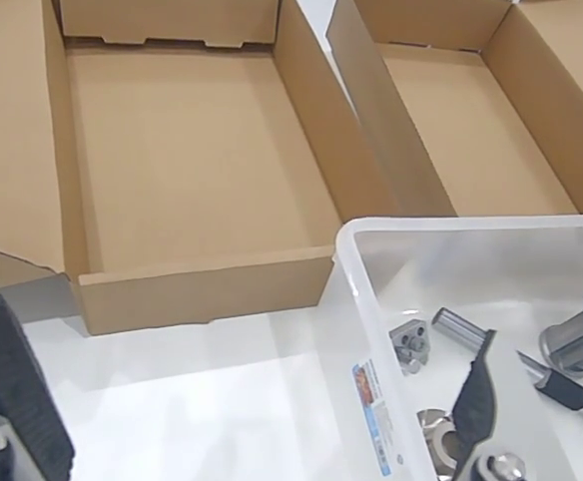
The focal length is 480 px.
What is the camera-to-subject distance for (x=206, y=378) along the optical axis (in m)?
0.293

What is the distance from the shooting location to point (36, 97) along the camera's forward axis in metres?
0.307

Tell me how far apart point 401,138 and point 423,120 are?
107 mm

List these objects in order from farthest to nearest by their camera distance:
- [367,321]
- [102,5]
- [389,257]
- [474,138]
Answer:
1. [474,138]
2. [102,5]
3. [389,257]
4. [367,321]

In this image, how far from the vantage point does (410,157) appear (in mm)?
421

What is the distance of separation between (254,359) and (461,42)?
482mm

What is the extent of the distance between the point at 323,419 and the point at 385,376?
8.8cm

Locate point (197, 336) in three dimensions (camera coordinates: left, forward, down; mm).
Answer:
(62, 310, 64)

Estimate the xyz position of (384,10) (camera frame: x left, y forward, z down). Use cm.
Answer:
(-9.7, 55.9, -24.2)

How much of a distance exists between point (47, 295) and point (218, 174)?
173 mm

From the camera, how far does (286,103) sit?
1.546 ft

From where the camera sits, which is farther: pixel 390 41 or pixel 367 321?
pixel 390 41

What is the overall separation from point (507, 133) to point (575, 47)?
4.29 inches

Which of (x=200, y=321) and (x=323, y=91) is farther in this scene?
(x=323, y=91)

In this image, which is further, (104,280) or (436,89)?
(436,89)

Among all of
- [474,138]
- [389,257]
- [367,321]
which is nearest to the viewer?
[367,321]

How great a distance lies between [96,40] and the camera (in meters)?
0.460

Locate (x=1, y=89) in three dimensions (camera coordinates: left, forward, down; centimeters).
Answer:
(19.2, 30.8, -10.3)

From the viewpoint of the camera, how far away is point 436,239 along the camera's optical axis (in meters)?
0.306

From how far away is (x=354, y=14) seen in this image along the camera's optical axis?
1.701 ft

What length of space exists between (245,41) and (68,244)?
311 millimetres

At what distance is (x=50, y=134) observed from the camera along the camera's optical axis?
0.294 m

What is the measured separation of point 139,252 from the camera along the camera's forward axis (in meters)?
0.330
